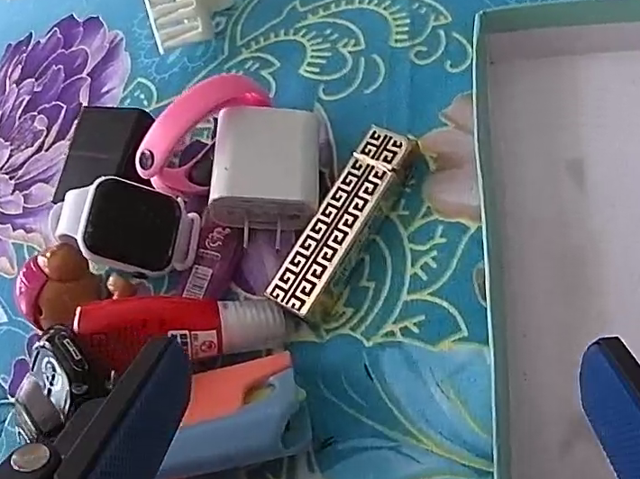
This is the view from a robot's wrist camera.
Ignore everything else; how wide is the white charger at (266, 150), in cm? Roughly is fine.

Approximately 4 cm.

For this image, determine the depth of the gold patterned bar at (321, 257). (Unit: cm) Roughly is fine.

Approximately 20 cm.

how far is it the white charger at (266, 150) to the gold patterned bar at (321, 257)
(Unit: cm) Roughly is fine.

Approximately 5 cm.

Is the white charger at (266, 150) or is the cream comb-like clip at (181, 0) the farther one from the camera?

The cream comb-like clip.

